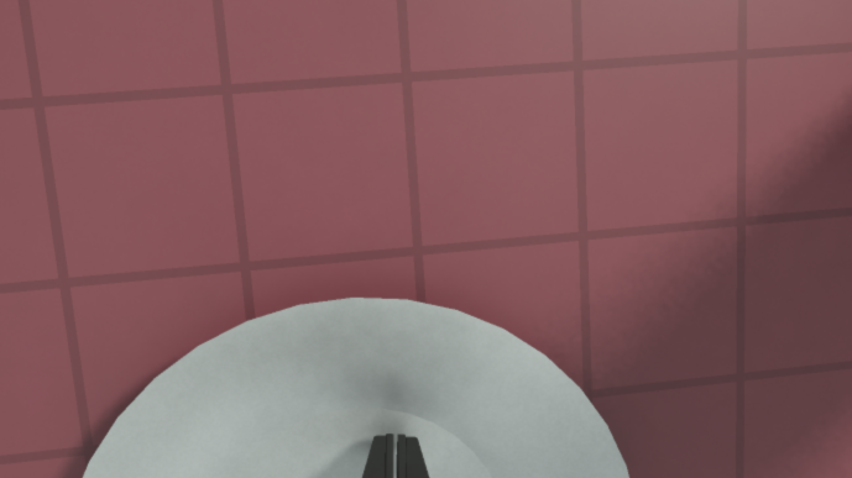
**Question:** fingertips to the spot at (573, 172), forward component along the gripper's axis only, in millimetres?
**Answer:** Approximately 29 millimetres.

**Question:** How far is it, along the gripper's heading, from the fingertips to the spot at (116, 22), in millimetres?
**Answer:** Approximately 24 millimetres.

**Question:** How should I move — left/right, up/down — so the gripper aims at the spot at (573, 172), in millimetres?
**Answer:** 46 millimetres right / 66 millimetres up.

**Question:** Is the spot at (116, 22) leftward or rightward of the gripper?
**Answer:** Left.

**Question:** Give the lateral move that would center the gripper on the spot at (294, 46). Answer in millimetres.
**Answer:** 25 millimetres left.

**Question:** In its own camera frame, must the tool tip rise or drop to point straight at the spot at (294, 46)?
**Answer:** Up.

